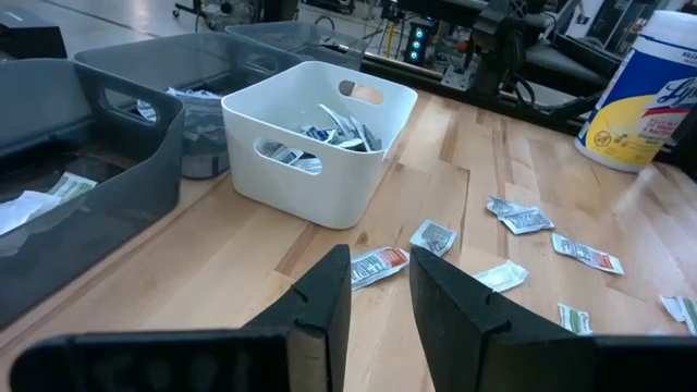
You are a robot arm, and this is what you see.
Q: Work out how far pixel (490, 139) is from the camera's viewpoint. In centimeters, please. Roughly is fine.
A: 52
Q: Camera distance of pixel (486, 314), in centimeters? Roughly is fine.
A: 7
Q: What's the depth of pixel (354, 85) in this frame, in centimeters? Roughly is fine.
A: 45
